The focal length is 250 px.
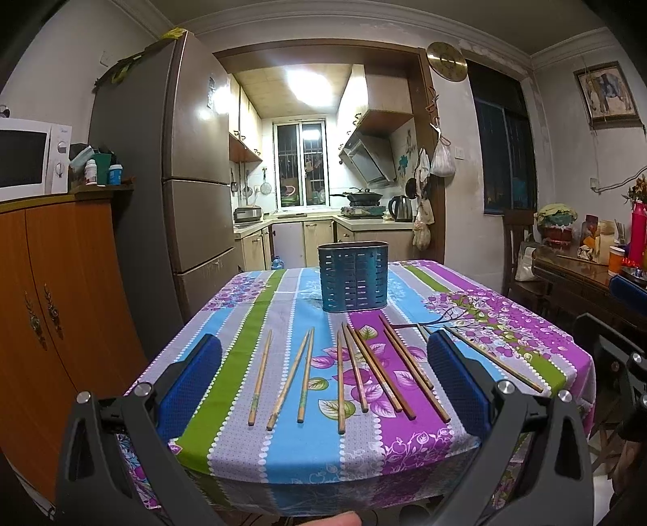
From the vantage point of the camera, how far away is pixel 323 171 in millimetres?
3539

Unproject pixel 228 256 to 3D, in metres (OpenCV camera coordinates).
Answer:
(-0.491, -0.058, 1.211)

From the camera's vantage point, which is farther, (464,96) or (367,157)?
(367,157)

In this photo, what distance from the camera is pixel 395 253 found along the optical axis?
1808 mm

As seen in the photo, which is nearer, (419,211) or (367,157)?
(419,211)

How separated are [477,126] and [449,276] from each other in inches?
55.54

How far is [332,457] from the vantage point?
0.191 metres

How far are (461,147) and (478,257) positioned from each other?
2.597 feet

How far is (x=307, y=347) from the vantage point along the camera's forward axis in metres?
0.406

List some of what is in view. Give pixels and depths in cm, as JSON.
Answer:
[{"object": "floral tablecloth", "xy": [283, 405], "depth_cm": 27.0}, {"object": "wooden chopsticks", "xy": [356, 372], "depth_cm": 32.2}, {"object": "table", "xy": [227, 453], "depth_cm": 19.0}, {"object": "blue slotted utensil holder", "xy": [353, 276], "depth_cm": 51.6}]

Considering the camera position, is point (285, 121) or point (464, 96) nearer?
point (464, 96)

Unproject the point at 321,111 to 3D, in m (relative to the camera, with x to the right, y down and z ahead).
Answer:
(-0.038, -2.237, 3.073)

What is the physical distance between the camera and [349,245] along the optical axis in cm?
55.8

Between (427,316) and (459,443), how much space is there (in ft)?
1.004

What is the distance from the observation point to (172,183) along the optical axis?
0.724 meters

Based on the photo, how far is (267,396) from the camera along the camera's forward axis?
285mm

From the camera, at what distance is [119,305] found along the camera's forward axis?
0.683 m

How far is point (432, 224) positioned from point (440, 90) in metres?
0.988
